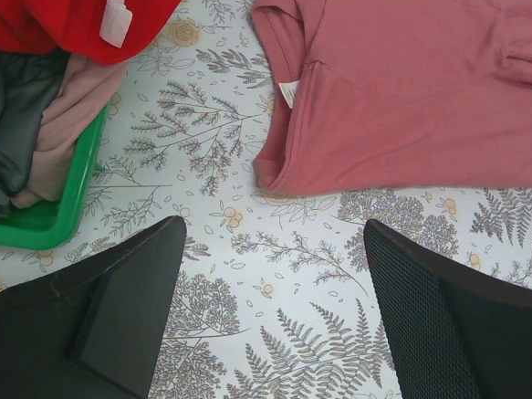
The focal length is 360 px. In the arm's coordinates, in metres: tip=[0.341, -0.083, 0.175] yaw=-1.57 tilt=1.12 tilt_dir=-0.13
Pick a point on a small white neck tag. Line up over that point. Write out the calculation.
Small white neck tag: pixel (289, 94)
Where the gripper would land: (224, 245)
Gap right in the picture ≈ 0.052 m
Gap up in the picture ≈ 0.134 m
Picture right, in the arm's axes = (cos(yaw), sin(yaw)) = (cos(-1.57), sin(-1.57)) = (0.001, -1.000)
Picture up, in the arm's axes = (-sin(yaw), cos(yaw)) = (1.000, 0.001)
Move = gap right * picture right + gap up * picture up = 0.052 * (0.001, -1.000) + 0.134 * (1.000, 0.001) = (0.134, -0.052) m
New position = tip + move = (0.341, -0.083) + (0.134, -0.052) = (0.475, -0.135) m
Distance to move = sqrt(0.134^2 + (-0.052)^2) = 0.144 m
Already lined up (within 0.02 m)? 0.144 >= 0.02, so no
